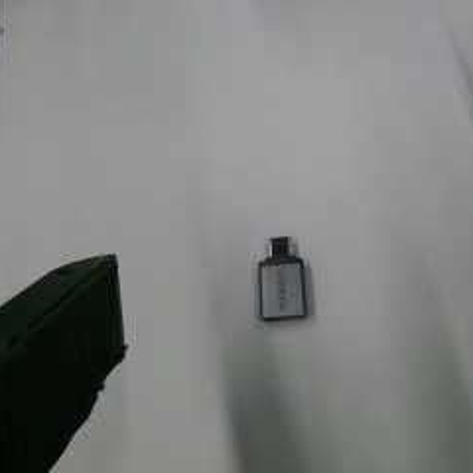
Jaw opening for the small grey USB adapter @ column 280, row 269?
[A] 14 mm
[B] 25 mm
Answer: [A]
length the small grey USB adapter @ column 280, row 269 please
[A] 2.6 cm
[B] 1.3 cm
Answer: [A]
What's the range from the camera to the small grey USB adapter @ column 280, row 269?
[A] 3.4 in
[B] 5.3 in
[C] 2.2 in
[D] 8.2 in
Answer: [B]
